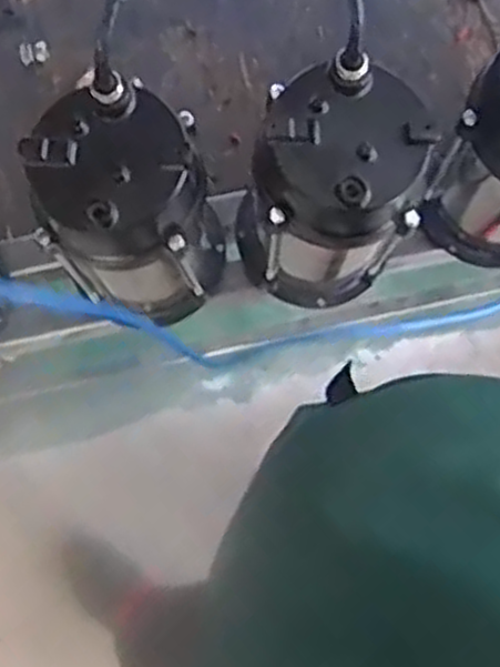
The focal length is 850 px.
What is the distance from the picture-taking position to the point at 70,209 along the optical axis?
576 millimetres

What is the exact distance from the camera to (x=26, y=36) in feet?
2.791

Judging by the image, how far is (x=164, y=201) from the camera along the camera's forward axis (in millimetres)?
576

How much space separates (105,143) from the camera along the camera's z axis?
555 mm

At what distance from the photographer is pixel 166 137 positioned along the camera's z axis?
0.555 metres

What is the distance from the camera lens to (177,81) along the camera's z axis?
2.776 feet

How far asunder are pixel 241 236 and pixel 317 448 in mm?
349

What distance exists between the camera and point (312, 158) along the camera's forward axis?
1.843 ft

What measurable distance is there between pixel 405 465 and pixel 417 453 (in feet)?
0.038

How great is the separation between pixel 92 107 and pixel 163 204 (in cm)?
8.3

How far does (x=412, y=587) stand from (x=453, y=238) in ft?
1.660

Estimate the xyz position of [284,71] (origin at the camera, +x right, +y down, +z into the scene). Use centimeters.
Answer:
(3.5, -26.7, 83.5)

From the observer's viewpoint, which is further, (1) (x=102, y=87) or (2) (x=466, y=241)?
(2) (x=466, y=241)

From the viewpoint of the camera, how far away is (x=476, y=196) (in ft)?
2.548

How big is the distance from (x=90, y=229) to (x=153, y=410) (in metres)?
0.993

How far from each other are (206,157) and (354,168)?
305mm

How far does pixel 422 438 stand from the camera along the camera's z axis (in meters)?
0.471

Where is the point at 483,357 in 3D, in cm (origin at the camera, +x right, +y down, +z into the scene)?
(42.2, 3.4, 159.4)

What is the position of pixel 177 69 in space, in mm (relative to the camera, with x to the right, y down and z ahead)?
(-75, -274, 845)
